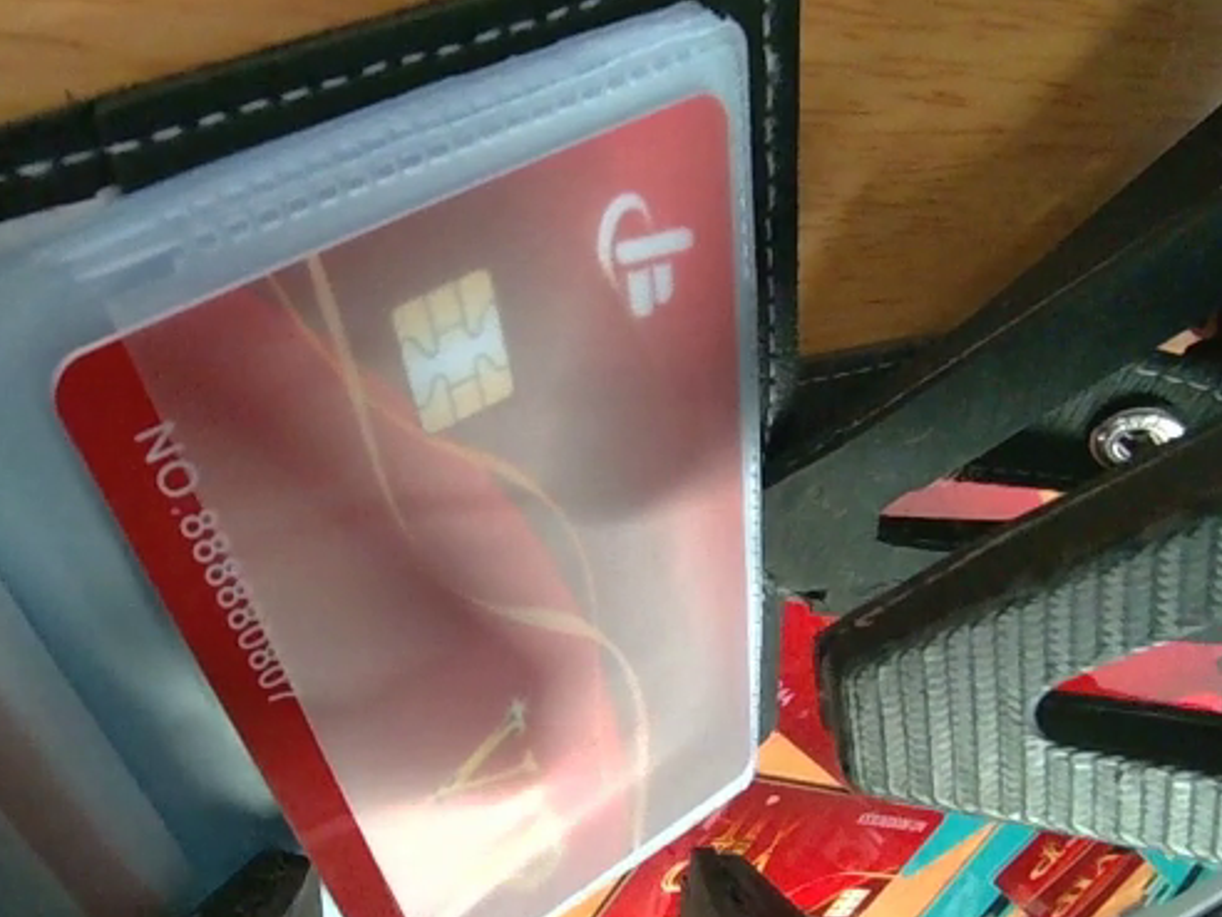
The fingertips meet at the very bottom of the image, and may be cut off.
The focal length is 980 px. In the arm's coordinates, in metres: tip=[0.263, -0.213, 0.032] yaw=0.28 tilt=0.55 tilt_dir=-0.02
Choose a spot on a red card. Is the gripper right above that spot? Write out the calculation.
Red card: at (420, 473)
Spot straight below the gripper: (448, 825)
Gap right in the image ≈ -0.001 m
Gap up in the image ≈ 0.043 m
Image right, in the arm's axes = (cos(yaw), sin(yaw)) = (cos(0.28), sin(0.28)) = (0.961, 0.276)
Image up, in the arm's axes = (-sin(yaw), cos(yaw)) = (-0.276, 0.961)
Move = gap right × image right + gap up × image up = -0.001 × (0.961, 0.276) + 0.043 × (-0.276, 0.961) = (-0.013, 0.041) m
Target = tip + move = (0.263, -0.213) + (-0.013, 0.041) = (0.250, -0.172) m
Distance to move = √((-0.013)² + 0.041²) = 0.043 m
Lined up (within 0.02 m)? 0.043 ≥ 0.02, so no
